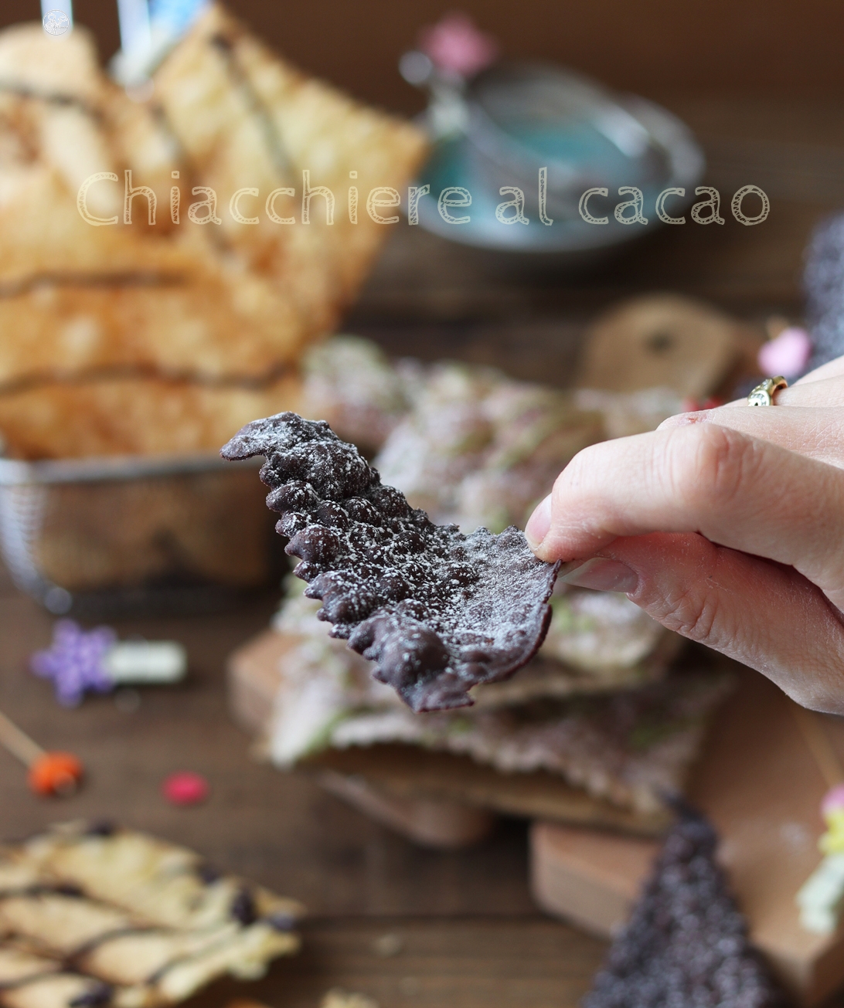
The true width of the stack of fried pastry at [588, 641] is 11.4 cm.
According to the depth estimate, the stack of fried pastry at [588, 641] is 36.8 cm from the camera.
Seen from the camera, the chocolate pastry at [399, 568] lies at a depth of 25.9 cm.
